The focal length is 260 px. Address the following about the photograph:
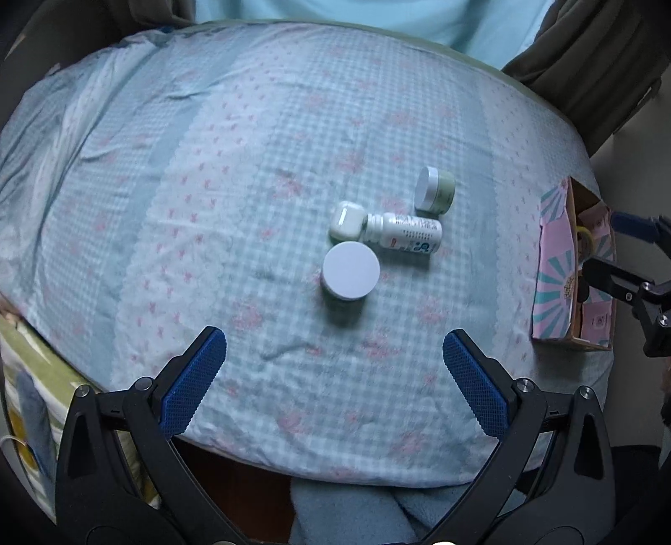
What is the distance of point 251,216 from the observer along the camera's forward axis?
0.362m

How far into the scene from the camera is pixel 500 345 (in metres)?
0.335

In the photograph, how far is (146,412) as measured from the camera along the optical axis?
0.165 ft

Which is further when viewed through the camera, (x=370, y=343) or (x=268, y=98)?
(x=268, y=98)

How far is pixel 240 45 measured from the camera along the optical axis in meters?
0.471

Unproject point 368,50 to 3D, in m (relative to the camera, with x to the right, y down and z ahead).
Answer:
(0.081, -0.508, 0.481)

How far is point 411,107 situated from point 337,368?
19.10 inches

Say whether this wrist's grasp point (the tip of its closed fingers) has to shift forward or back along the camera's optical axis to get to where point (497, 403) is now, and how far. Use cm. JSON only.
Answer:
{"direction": "back", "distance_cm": 7.0}

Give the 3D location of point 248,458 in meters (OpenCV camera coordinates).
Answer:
(-0.123, 0.281, 0.265)

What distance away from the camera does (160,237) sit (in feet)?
1.111

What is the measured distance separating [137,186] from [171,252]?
16.8cm

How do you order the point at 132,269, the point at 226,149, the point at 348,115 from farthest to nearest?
the point at 348,115
the point at 226,149
the point at 132,269

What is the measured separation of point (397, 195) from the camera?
15.30 inches

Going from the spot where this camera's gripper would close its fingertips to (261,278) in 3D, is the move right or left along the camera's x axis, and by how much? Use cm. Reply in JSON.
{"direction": "left", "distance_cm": 10.1}

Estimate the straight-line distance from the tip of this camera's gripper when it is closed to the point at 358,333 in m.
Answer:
0.212

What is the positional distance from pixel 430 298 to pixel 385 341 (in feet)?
0.299

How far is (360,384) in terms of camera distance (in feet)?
1.018

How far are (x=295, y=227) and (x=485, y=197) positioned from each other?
1.098 ft

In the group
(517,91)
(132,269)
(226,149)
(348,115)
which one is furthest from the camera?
(517,91)

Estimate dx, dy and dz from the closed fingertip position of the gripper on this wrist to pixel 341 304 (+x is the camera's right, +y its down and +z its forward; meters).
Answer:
(0.008, 0.027, 0.208)

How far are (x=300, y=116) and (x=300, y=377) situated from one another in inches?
16.63

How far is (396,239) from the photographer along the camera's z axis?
333mm

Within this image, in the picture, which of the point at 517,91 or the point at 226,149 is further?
the point at 517,91

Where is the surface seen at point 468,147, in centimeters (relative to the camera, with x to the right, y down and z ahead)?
(25.8, -21.4, 42.5)

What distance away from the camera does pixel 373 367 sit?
1.044 feet

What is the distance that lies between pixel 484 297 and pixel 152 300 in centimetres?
51.3

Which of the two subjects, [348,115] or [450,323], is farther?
[348,115]
